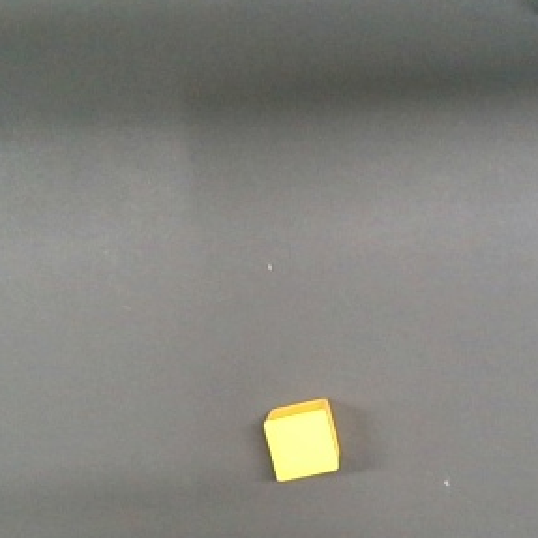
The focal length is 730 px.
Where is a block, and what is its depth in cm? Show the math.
Position in the image: (302, 441)
Opposite edges: (266, 447), (338, 433)
Apparent span = √((338 - 266)² + (447 - 433)²) = 73 px
Real span ≈ 5.7 cm
Depth = focal length × real span / apparent span = 730 × 5.7 / 73 = 57.0 cm
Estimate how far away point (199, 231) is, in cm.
60.2
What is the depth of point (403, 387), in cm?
61.3
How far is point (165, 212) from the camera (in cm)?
60.1
